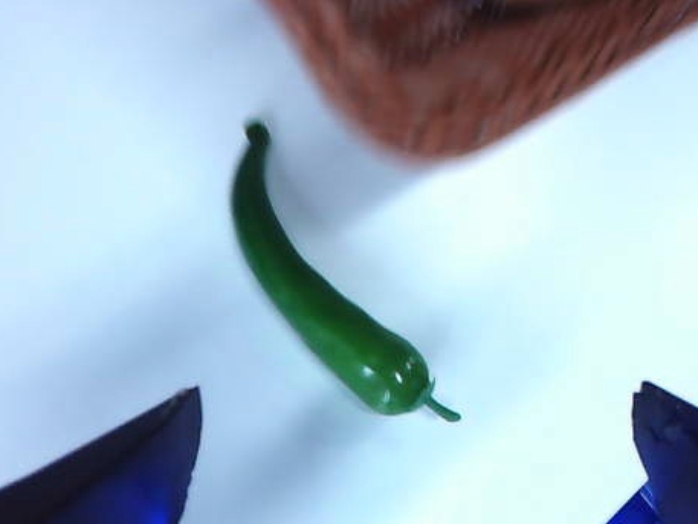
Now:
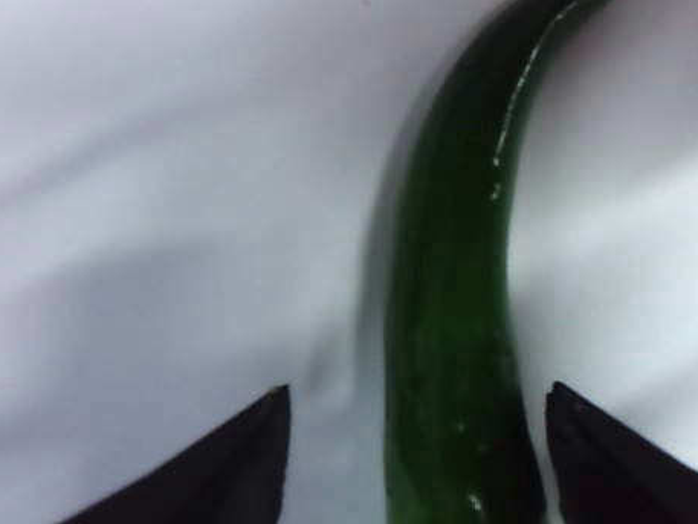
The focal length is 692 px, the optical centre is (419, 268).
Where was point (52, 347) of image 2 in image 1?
[141, 331]
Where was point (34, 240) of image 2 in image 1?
[129, 286]
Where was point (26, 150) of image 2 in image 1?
[122, 249]
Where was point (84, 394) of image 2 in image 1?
[158, 349]
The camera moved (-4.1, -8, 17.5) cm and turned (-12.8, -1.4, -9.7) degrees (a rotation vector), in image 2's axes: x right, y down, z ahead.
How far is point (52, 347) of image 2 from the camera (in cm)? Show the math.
Same point in image 1: (141, 331)
Lens distortion: small
Without the rotation = (141, 331) rotated by (12.8, 1.4, 9.7) degrees = (164, 130)
Disparity in y = 130 - 347 = -217 px
Pixels from centre = 130 - 268 = -138 px
Depth = (focal length · move down - pixels from centre · move ahead) / disparity = (692 · (-8) - (-138) · 17.5) / (-217) = (-5536 - (-2415)) / (-217) = -3121 / (-217) = 14.4 cm
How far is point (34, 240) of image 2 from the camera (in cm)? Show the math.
Same point in image 1: (129, 286)
Lens distortion: small
Without the rotation = (129, 286) rotated by (12.8, 1.4, 9.7) degrees = (155, 82)
Disparity in y = 82 - 240 = -158 px
Pixels from centre = 82 - 268 = -186 px
Depth = (focal length · move down - pixels from centre · move ahead) / disparity = (692 · (-8) - (-186) · 17.5) / (-158) = (-5536 - (-3255)) / (-158) = -2281 / (-158) = 14.4 cm
